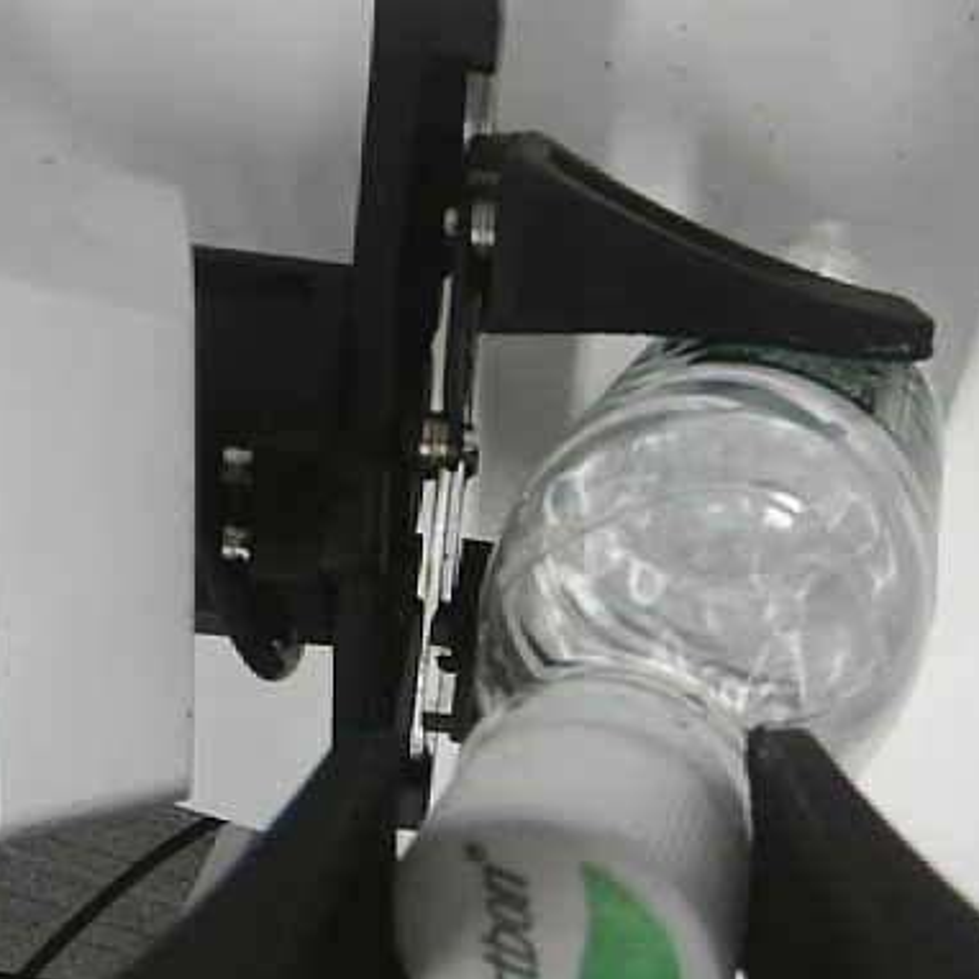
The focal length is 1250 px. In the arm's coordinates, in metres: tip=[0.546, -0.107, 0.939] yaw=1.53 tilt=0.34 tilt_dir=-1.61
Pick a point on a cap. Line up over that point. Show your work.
Cap: pixel (572, 936)
Going straight down, the gripper lands at: (578, 830)
Error right in the picture ≈ 0.004 m
Error up in the picture ≈ -0.001 m
Picture right, in the arm's axes = (cos(yaw), sin(yaw)) = (cos(1.53), sin(1.53)) = (0.041, 0.999)
Picture up, in the arm's axes = (-sin(yaw), cos(yaw)) = (-0.999, 0.041)
Move = error right × picture right + error up × picture up = 0.004 × (0.041, 0.999) + (-0.001) × (-0.999, 0.041) = (0.001, 0.004) m
Target = tip + move = (0.546, -0.107) + (0.001, 0.004) = (0.547, -0.103) m
Length of the move = √(0.001² + 0.004²) = 0.004 m
Lined up to begin with (within 0.02 m)? 0.004 < 0.02, so yes
